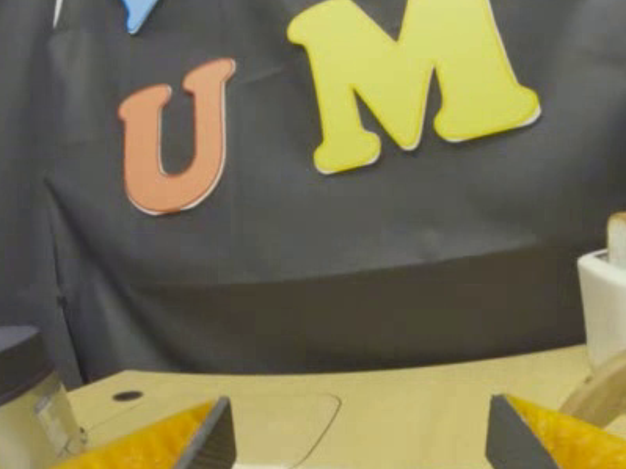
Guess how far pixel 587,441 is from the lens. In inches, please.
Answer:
About 4.1 in.
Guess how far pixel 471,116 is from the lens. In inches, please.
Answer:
About 25.6 in.
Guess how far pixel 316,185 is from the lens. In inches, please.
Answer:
About 31.0 in.
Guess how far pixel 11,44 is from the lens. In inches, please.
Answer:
About 44.5 in.
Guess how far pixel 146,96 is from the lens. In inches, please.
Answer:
About 40.3 in.
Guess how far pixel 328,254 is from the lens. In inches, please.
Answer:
About 30.5 in.
